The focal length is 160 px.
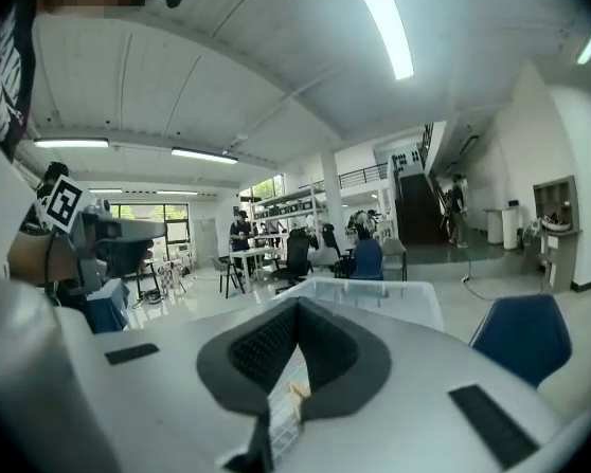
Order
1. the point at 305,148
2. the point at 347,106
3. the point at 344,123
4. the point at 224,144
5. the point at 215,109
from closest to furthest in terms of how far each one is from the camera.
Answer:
the point at 215,109 → the point at 347,106 → the point at 344,123 → the point at 224,144 → the point at 305,148

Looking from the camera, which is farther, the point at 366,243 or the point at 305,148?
the point at 305,148

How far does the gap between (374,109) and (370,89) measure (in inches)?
19.43

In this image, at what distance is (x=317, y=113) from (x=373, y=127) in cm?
112.2

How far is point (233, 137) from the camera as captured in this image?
2383mm

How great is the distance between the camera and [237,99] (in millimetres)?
1542

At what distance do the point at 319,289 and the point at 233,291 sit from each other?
2875 mm

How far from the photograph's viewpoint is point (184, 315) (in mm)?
2069

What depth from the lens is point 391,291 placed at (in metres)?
0.435

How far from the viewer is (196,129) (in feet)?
6.379

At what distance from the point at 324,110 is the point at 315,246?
219.6 centimetres

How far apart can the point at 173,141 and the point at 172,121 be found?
1.586ft

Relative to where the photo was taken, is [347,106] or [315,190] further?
[315,190]

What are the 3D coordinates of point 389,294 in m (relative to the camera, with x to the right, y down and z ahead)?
(0.283, 0.183, 0.437)

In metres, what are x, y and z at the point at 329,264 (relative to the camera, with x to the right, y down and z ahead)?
(0.483, 0.393, 2.224)

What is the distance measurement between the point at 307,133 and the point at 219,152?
1734 mm

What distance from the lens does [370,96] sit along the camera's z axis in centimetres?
161.4

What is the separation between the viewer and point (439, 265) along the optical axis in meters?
1.941

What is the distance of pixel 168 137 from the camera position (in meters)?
1.911

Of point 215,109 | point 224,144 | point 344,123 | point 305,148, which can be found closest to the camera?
point 215,109

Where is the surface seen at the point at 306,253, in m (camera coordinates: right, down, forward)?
(0.183, 0.283, 2.641)

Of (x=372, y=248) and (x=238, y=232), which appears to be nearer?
(x=372, y=248)

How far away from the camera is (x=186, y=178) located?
3670mm
